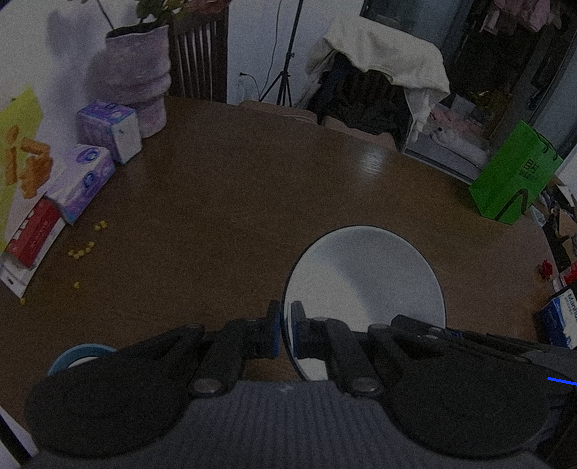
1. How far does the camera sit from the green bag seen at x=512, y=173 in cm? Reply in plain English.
I'd say 47.1 cm.
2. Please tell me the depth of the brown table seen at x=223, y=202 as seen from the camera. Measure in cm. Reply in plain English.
Its depth is about 43.9 cm.
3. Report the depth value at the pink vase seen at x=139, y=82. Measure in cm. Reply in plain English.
37.8 cm from the camera.
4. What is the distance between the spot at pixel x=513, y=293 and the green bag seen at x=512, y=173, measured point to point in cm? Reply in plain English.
They're about 28.9 cm apart.
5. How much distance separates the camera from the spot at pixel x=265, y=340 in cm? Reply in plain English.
9.8 cm or so.
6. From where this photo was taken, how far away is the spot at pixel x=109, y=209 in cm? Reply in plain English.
Looks like 38.6 cm.
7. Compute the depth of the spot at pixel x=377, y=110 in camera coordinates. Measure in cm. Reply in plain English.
It's 117.1 cm away.
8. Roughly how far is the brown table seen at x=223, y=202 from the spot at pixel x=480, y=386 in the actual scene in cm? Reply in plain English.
approx 43.3 cm
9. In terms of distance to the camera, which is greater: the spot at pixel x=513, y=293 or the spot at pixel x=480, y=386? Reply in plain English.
I'd go with the spot at pixel x=513, y=293.
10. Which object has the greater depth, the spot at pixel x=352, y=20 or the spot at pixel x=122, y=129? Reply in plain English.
The farther one is the spot at pixel x=352, y=20.
